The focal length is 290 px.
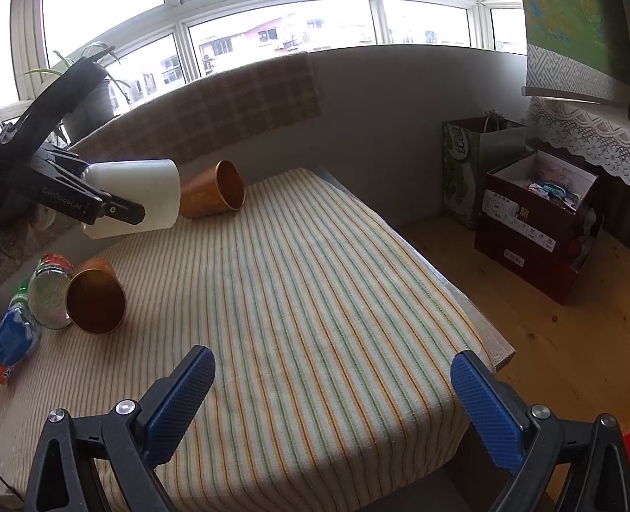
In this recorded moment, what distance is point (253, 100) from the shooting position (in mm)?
422

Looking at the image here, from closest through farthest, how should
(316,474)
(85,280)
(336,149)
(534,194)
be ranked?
1. (316,474)
2. (85,280)
3. (534,194)
4. (336,149)

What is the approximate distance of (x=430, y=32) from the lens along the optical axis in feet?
3.67

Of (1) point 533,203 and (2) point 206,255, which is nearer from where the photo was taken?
(2) point 206,255

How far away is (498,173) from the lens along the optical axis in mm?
471

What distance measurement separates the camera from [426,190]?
26.07 inches

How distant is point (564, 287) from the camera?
1.245 feet

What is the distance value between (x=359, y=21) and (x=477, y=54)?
0.85m

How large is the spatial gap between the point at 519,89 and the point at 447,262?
603 millimetres

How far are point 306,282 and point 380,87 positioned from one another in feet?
1.46

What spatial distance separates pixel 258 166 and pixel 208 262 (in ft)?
0.83

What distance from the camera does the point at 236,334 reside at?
0.22 meters

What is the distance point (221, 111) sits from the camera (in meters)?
0.42

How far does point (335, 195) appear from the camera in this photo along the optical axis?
14.04 inches

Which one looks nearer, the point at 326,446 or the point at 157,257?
the point at 326,446

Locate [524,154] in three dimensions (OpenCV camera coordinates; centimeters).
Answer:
(53.2, -26.8, 55.4)

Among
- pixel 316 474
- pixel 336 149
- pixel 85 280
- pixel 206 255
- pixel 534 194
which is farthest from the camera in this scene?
pixel 336 149

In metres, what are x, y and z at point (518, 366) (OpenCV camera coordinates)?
(0.322, 0.176, 0.346)

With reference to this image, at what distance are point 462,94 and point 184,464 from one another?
31.22 inches

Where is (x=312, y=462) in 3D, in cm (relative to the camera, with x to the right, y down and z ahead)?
(-0.3, 11.6, 13.0)

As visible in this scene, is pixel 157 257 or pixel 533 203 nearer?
pixel 157 257

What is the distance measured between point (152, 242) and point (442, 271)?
1.753ft

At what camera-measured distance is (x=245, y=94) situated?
41.3 cm
